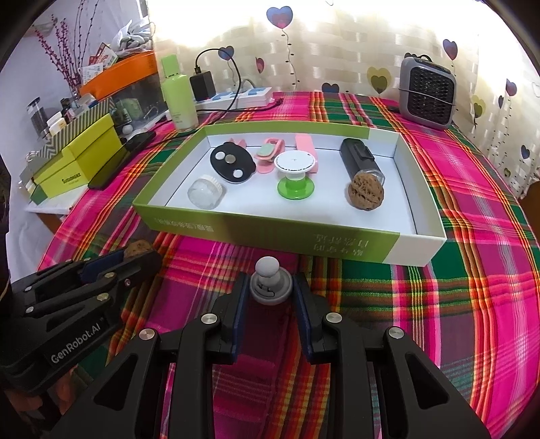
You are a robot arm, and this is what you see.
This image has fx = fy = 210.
Work out how far the spot at (106, 117) is from the camera's viewpoint. Give it in mm. Use a full sentence. Answer: The spot at (106, 117) is at a depth of 308 millimeters.
Range to the spot at (407, 176) (mm)? Use a full sentence. Answer: The depth of the spot at (407, 176) is 163 millimeters.
how far away is the spot at (251, 160) from the camera in this shot
Give it in mm. Use a full sentence. Answer: The range from the camera to the spot at (251, 160) is 204 millimeters.
Camera distance of the spot at (418, 191) (mm)? Use a full sentence. Answer: The spot at (418, 191) lies at roughly 140 millimeters from the camera.
Report the depth value at the spot at (393, 133). Give it in mm. Use a full sentence. Answer: The camera is separated from the spot at (393, 133) by 181 millimeters.
Is it the spot at (222, 66) or the spot at (169, 137) that's closer to the camera? Use a full sentence. Answer: Of the spot at (222, 66) and the spot at (169, 137), nearest the camera position is the spot at (169, 137).
Tell me the distance between the spot at (169, 137) and the spot at (393, 133). Give it in mm. Use a full sentence. Answer: distance from the spot at (169, 137) to the spot at (393, 133) is roughly 361 millimeters
The spot at (222, 66) from the spot at (418, 191), distance (mm)? Use a full sentence. Answer: The spot at (222, 66) and the spot at (418, 191) sit about 570 millimeters from each other.
